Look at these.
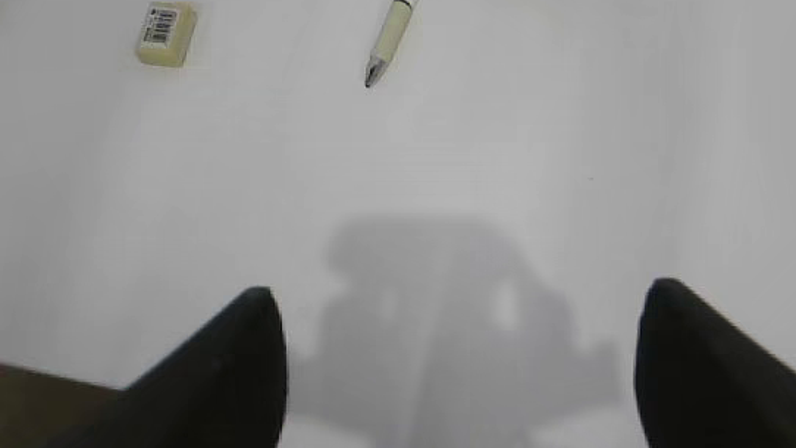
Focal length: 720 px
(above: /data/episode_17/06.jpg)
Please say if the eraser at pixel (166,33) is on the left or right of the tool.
left
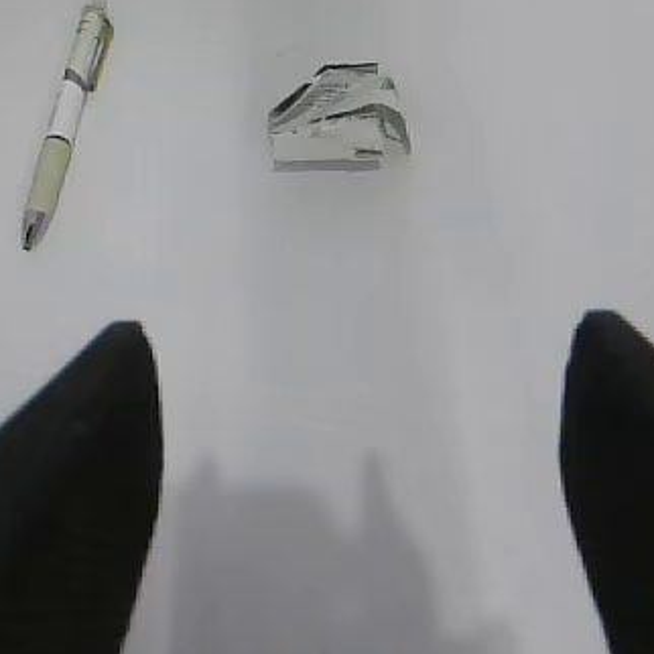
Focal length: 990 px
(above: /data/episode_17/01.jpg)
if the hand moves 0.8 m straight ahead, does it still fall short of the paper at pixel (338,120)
no
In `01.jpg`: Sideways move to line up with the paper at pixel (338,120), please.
left by 0.007 m
